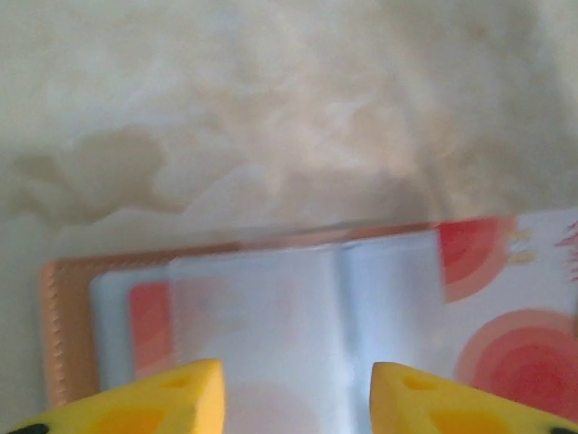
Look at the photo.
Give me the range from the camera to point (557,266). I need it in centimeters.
14.4cm.
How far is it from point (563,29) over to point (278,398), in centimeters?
31.4cm.
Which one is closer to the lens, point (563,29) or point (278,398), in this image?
Point (278,398).
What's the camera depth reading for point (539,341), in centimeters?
14.3cm.
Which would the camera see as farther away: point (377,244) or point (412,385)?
Point (377,244).
